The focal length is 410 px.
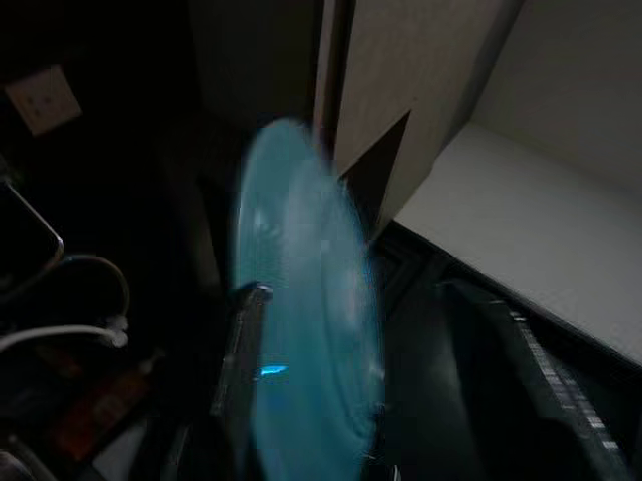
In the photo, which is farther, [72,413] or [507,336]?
[72,413]

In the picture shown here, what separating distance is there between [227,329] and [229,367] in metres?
0.01

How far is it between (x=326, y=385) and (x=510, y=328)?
129mm

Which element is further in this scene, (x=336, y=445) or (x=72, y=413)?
(x=72, y=413)

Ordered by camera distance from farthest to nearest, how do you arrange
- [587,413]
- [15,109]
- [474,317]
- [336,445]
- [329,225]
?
[15,109] > [329,225] > [336,445] > [474,317] > [587,413]

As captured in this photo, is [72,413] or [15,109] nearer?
[15,109]

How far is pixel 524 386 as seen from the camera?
7.0 cm

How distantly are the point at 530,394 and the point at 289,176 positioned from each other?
16.4cm

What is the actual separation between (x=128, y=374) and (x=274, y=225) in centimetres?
88.7

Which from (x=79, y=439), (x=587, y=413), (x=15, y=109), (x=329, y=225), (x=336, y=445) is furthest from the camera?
(x=79, y=439)

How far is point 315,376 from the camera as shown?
0.611 ft

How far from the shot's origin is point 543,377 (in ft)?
0.23

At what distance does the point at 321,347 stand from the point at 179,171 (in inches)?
29.85

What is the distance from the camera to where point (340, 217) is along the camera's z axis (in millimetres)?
287

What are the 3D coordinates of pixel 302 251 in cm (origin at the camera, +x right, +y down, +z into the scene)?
(-1.1, 0.7, 20.1)

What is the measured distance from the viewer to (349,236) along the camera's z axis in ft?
1.01

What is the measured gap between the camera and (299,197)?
0.21m

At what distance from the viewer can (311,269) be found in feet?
0.67

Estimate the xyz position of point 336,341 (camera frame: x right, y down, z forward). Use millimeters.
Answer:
(6, 59, 228)

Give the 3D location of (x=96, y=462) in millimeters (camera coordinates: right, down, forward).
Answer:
(-481, 476, 845)

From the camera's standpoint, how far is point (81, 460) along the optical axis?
2.729ft

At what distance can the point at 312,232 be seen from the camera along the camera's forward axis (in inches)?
8.49
